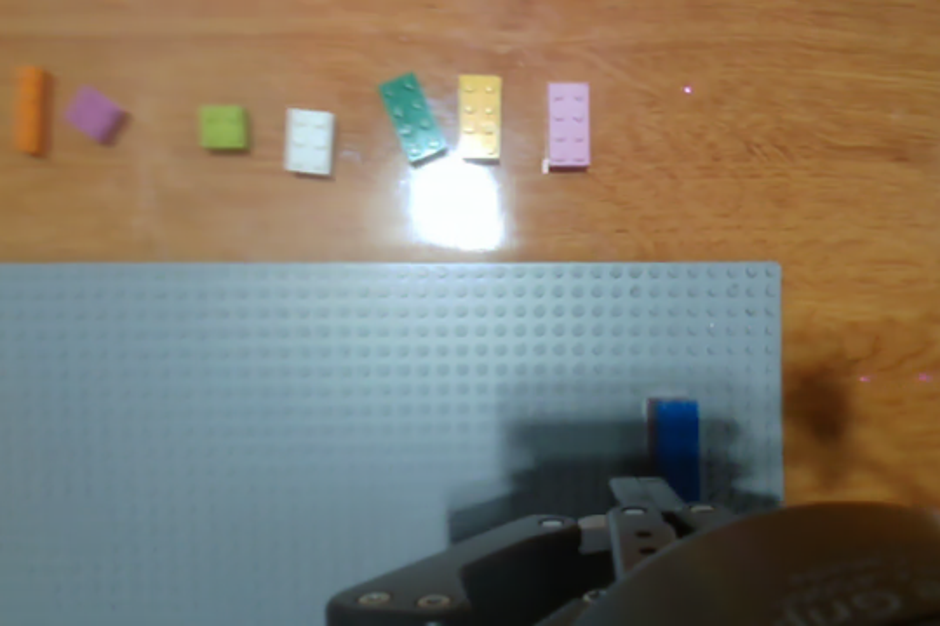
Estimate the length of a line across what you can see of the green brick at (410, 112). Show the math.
Actual size ≈ 3.3 cm
Opposite edges: (395, 78), (429, 156)
Size in the image = √((429 - 395)² + (156 - 78)²) = 85 px
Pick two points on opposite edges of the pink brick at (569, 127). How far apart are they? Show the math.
Actual size ≈ 3.2 cm
Opposite edges: (569, 84), (569, 166)
Size in the image = 166 - 84 = 82 px
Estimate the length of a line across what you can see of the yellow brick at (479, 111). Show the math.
Actual size ≈ 3.2 cm
Opposite edges: (479, 75), (479, 159)
Size in the image = 159 - 75 = 84 px
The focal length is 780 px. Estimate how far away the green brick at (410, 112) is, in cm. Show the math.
Distance = focal length · actual size / size in the image = 780 · 3.3 / 85 = 30.3 cm
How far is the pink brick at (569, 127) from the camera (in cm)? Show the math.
Distance = focal length · actual size / size in the image = 780 · 3.2 / 82 = 30.4 cm
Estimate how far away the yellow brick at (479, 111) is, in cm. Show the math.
Distance = focal length · actual size / size in the image = 780 · 3.2 / 84 = 29.7 cm
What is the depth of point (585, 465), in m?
0.324
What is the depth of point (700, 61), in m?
0.323
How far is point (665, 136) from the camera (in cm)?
32.3
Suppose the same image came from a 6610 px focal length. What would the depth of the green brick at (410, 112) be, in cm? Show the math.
Distance = focal length · actual size / size in the image = 6610 · 3.3 / 85 = 256.6 cm
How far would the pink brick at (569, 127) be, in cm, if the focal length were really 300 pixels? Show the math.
Distance = focal length · actual size / size in the image = 300 · 3.2 / 82 = 11.7 cm
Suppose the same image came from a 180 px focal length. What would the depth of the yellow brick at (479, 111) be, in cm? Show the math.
Distance = focal length · actual size / size in the image = 180 · 3.2 / 84 = 6.9 cm
